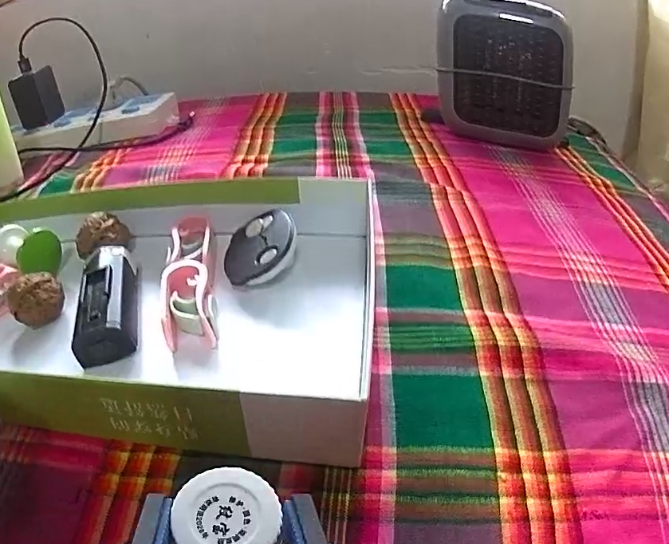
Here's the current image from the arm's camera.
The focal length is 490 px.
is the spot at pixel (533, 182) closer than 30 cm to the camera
No
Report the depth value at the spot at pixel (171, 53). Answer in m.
~0.593 m
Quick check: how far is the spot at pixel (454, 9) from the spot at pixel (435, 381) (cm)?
~32.7 cm
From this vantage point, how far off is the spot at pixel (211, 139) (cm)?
~42.5 cm
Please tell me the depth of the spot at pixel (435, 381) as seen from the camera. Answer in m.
~0.191 m
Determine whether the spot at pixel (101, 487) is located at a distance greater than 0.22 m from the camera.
No
